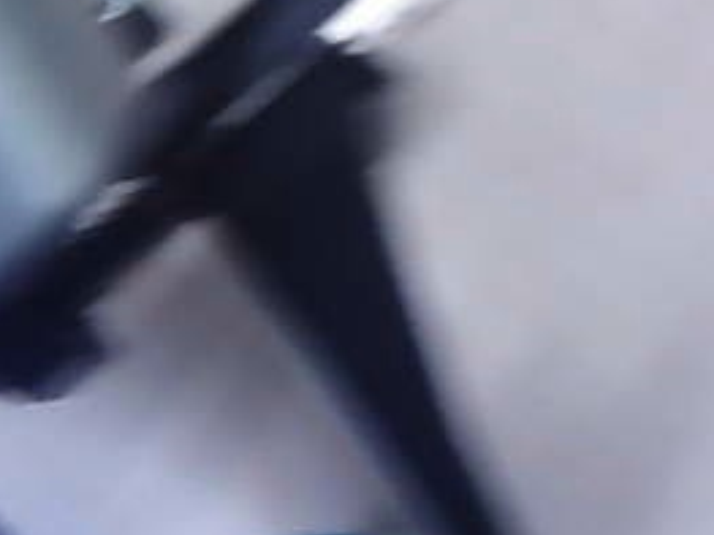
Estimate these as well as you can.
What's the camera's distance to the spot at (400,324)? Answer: Approx. 6.1 in
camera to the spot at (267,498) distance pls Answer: Approx. 9.3 in
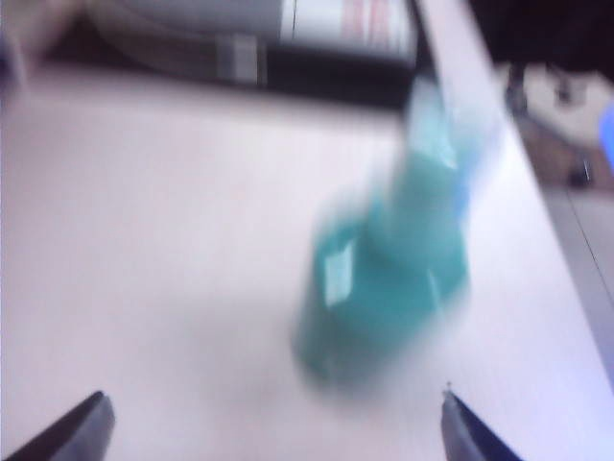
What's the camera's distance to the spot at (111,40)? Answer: Approx. 11.0 in
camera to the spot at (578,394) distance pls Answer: Approx. 7.1 in
